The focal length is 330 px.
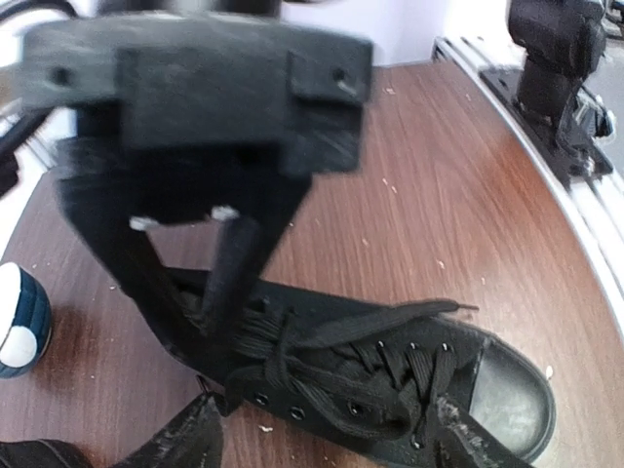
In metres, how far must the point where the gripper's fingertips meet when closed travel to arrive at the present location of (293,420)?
0.065

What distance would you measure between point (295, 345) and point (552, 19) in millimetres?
300

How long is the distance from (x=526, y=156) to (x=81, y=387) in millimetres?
449

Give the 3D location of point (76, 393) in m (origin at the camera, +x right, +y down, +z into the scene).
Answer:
(-0.209, 0.128, 0.207)

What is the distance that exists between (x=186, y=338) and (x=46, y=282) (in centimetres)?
32.7

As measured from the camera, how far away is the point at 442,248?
0.738 ft

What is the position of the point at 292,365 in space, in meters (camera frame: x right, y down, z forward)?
(-0.013, 0.058, 0.149)

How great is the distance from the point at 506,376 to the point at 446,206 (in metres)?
0.146

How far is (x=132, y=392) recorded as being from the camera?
20.3 centimetres

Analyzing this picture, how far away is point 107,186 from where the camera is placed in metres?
0.061

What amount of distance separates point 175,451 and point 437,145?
29.8 centimetres

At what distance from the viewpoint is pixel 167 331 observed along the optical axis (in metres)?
0.098

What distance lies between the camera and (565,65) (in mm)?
194

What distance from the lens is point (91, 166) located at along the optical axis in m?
0.057

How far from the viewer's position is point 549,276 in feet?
0.641

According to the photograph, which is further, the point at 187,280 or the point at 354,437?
the point at 187,280

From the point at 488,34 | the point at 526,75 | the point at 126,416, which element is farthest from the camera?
the point at 488,34

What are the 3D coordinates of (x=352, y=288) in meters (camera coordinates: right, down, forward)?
(0.022, 0.030, 0.222)

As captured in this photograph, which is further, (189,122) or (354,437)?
(354,437)

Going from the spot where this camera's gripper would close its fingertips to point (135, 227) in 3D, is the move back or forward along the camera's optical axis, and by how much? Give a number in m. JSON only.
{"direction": "back", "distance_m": 0.022}

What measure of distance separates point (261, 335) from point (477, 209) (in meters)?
0.188

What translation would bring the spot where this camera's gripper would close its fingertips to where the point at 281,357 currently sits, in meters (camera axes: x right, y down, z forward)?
(-0.020, 0.001, 0.057)

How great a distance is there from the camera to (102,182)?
0.060m

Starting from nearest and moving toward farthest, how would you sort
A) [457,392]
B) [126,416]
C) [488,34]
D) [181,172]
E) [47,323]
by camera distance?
[181,172] → [457,392] → [126,416] → [47,323] → [488,34]

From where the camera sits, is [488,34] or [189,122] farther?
[488,34]

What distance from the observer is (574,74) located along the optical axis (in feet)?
0.646

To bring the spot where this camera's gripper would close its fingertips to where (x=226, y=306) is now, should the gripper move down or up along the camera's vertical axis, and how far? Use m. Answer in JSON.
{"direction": "up", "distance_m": 0.032}
